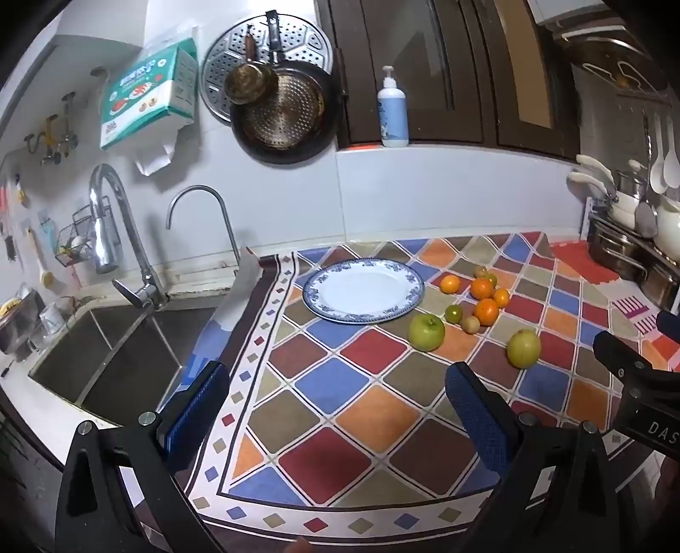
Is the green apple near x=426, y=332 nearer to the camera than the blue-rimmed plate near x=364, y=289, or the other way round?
The green apple
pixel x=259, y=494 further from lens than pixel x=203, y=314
No
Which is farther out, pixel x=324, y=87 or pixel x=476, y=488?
Pixel x=324, y=87
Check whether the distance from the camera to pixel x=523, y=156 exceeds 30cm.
Yes
